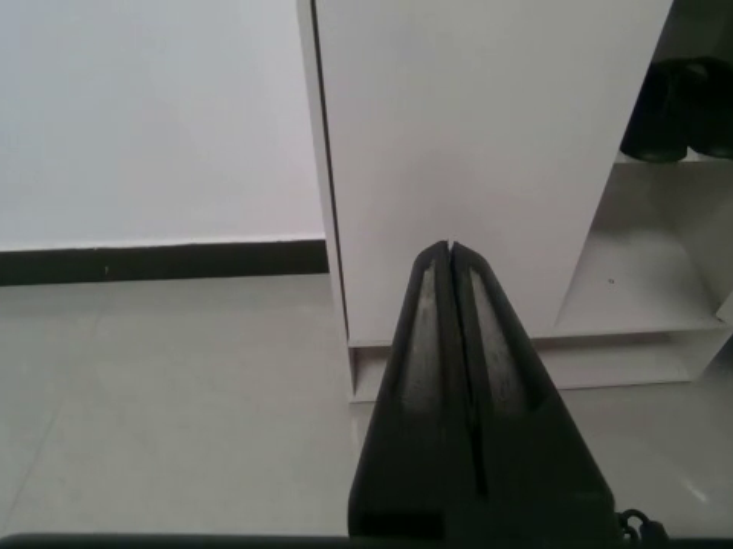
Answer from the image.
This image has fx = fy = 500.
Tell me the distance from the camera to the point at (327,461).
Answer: It's roughly 656 millimeters from the lens.
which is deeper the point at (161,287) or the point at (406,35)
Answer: The point at (161,287) is farther.
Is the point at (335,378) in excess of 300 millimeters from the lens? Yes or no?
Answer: Yes
